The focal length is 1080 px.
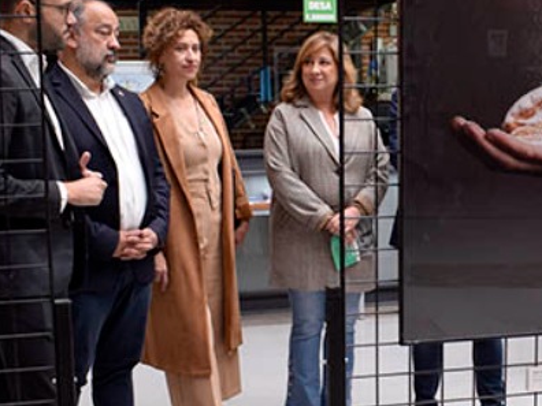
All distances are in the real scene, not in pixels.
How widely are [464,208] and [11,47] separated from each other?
114 cm

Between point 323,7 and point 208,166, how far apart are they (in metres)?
2.52

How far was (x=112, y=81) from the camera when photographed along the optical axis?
18.6ft

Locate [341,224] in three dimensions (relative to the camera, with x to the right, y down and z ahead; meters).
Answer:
(0.14, 0.04, 2.07)

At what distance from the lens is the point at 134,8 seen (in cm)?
593

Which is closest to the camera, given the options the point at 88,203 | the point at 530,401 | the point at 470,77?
the point at 470,77

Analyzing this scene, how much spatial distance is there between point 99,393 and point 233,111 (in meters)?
2.96

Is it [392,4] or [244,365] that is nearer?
[392,4]

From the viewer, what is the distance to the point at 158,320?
3712mm

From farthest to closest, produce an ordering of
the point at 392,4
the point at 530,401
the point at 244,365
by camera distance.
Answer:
the point at 244,365 → the point at 530,401 → the point at 392,4

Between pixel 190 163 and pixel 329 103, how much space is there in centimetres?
53

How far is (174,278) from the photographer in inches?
144

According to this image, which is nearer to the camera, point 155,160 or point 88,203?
point 88,203

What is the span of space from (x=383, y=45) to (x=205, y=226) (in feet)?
3.14

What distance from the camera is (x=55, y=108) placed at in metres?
3.05

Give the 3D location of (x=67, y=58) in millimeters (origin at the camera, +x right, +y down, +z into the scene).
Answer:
(-573, -416, 3246)

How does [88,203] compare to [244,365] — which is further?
[244,365]

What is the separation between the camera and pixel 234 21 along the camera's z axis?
6.05 metres

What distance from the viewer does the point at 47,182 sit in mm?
1873

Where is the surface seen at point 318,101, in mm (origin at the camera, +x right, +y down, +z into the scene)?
(169, -358, 3835)

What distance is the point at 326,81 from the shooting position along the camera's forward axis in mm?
3771

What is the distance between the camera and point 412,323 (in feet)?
7.13

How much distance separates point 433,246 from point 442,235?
0.03 metres
